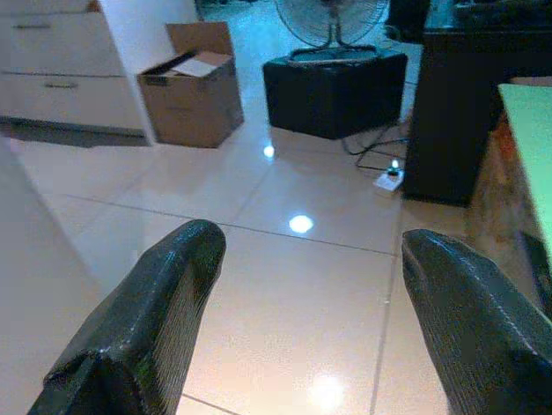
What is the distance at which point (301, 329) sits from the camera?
2.864 ft

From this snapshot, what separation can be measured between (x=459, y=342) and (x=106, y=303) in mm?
68

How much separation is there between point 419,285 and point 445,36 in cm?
95.6

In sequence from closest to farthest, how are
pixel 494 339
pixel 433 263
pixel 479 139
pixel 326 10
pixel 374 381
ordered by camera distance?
pixel 494 339 → pixel 433 263 → pixel 374 381 → pixel 479 139 → pixel 326 10

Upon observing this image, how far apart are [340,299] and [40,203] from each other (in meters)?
0.69

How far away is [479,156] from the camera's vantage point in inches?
38.26

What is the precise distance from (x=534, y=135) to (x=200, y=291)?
0.50 m

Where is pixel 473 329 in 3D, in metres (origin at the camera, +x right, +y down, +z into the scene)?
(0.037, 0.023, 0.066)

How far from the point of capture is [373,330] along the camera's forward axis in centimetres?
85.3

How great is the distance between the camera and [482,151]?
0.96 m

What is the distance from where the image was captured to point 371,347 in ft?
2.71

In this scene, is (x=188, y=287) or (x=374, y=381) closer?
(x=188, y=287)

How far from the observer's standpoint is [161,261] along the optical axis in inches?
2.92

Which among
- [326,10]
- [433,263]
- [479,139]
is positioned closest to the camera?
[433,263]

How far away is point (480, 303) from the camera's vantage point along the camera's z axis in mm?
66

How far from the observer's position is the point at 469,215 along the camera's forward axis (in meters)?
1.03

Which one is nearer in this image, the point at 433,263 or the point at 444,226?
the point at 433,263

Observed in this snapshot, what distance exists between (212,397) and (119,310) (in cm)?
82.8

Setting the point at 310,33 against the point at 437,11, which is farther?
the point at 310,33

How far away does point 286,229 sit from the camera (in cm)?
113.1

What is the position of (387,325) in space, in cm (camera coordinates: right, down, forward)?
(27.1, 28.7, 86.0)

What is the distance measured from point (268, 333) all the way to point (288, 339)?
52 millimetres

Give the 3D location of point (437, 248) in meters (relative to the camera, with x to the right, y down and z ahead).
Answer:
(0.039, 0.010, 0.084)
